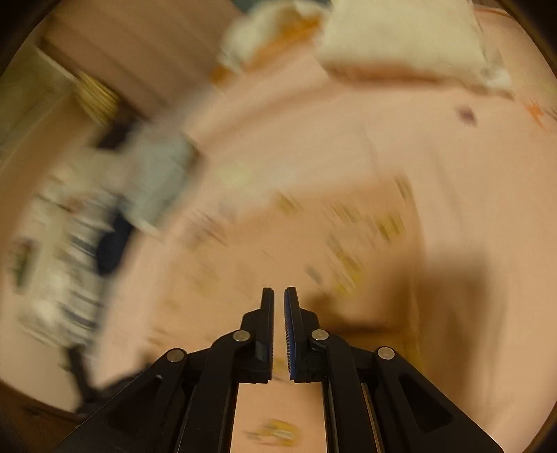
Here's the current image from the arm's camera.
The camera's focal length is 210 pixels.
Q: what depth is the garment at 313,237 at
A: It's roughly 16.9 cm from the lens.
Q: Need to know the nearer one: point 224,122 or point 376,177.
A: It's point 376,177.
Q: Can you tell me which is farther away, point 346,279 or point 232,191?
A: Point 232,191, by depth.
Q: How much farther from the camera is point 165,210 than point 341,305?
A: 32.5 cm.
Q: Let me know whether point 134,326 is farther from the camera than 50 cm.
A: no
